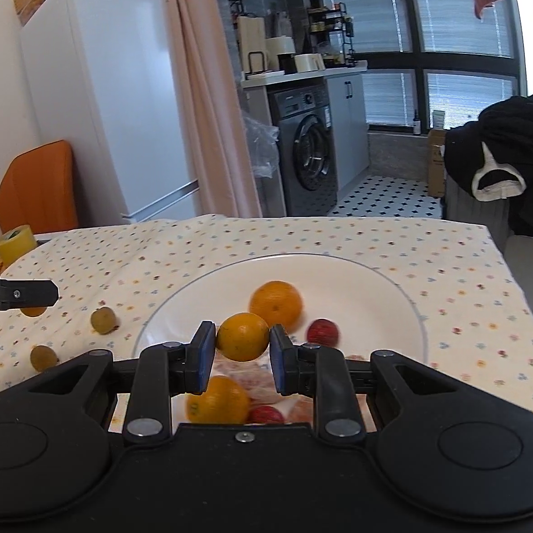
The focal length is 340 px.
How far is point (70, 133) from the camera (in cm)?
101.0
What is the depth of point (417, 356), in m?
0.183
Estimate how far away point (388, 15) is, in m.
1.934
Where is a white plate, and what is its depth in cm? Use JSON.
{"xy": [372, 310], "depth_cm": 24.5}
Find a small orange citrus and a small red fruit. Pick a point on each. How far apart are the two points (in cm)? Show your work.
Small orange citrus: pixel (276, 302), depth ~ 25.2 cm
Small red fruit: pixel (321, 331), depth ~ 23.7 cm
Offset across the image ~ 3.8 cm
Depth offset = 25.2 - 23.7 = 1.5 cm
Distance = sqrt(offset across the image**2 + depth offset**2) = sqrt(3.8**2 + 1.5**2) = 4.1 cm
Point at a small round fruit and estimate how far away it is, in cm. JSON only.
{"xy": [241, 339], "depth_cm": 13.0}
